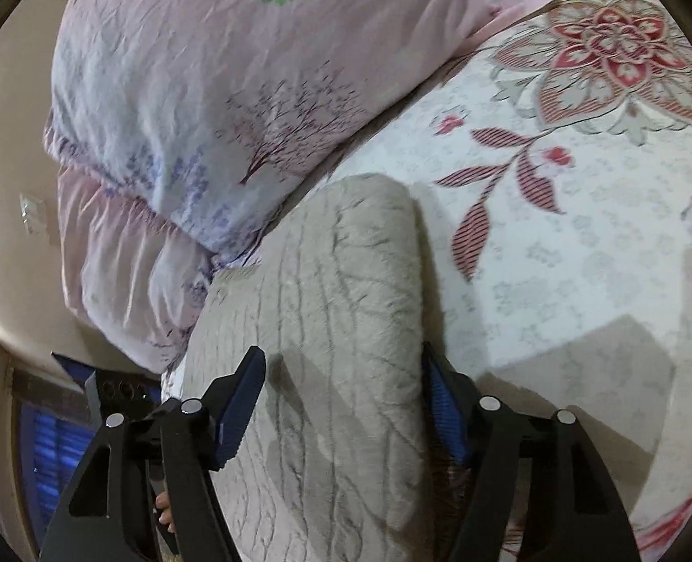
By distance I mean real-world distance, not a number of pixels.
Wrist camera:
Straight-line distance, pixel (433, 247) to pixel (314, 485): 12.2 centimeters.
The picture puts pixel (368, 62) at a depth of 14.8 centimeters.
The camera depth at pixel (230, 191) is 24.4 centimeters.
The camera's distance to pixel (433, 247) is greater than its distance to pixel (388, 305) by 2.7 centimeters.
The z-distance from the camera to pixel (504, 189) is 10.9 centimeters.
In this image, the depth of pixel (387, 163) is roughly 17.9 centimeters.
The distance between the lens and pixel (314, 485) is 9.3 centimeters.
A straight line from pixel (504, 189) to pixel (388, 305) would be 7.6 centimeters long.
